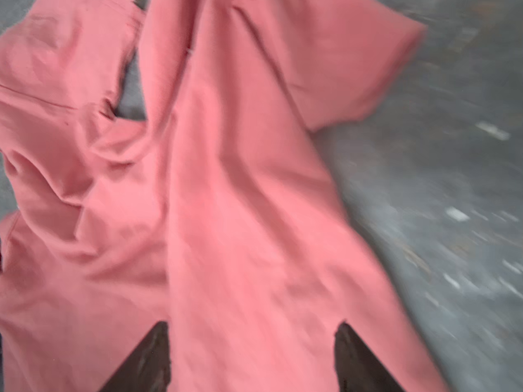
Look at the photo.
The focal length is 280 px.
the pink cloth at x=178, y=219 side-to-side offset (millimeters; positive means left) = 55
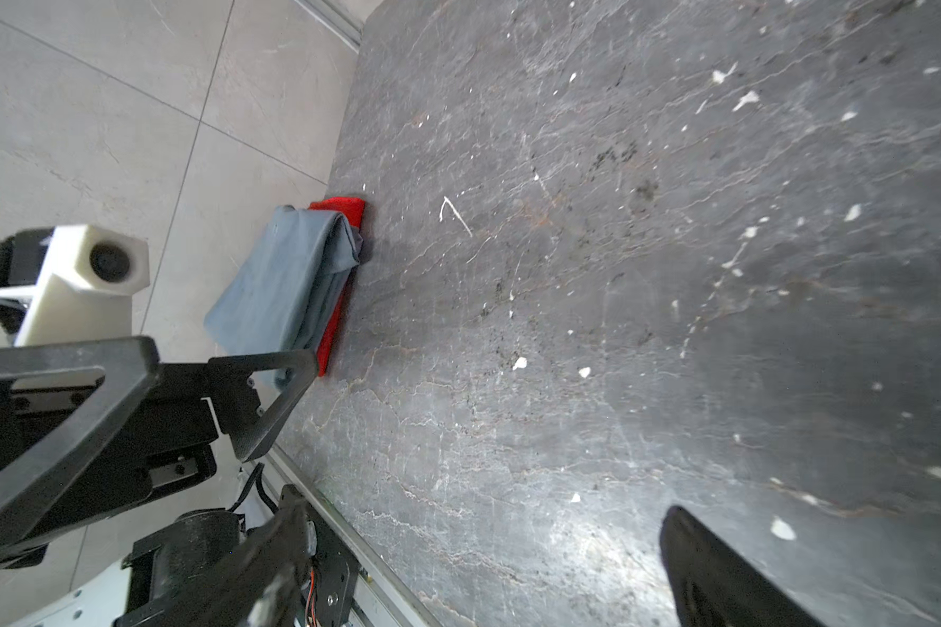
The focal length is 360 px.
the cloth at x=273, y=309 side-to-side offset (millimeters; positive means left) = 262
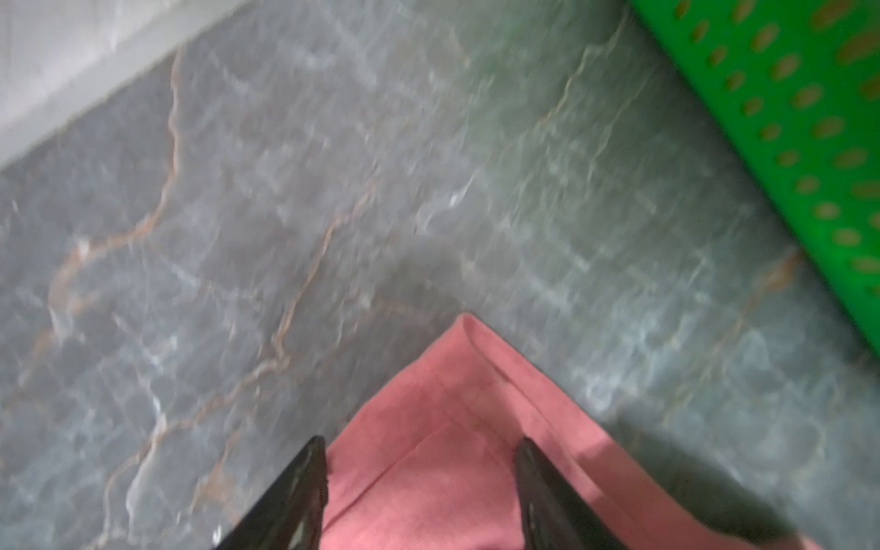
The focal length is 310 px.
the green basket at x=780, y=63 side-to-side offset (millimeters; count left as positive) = -79
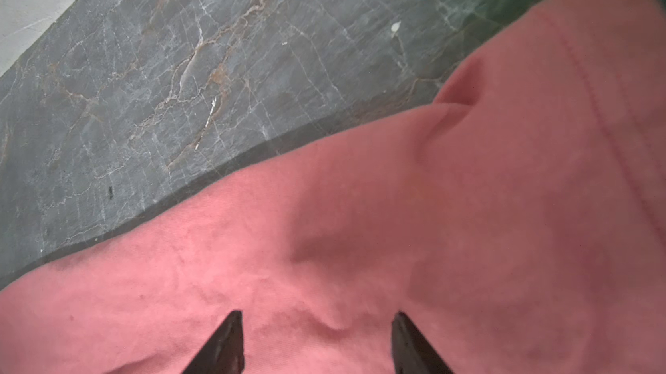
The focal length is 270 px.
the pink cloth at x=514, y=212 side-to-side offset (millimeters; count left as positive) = -70
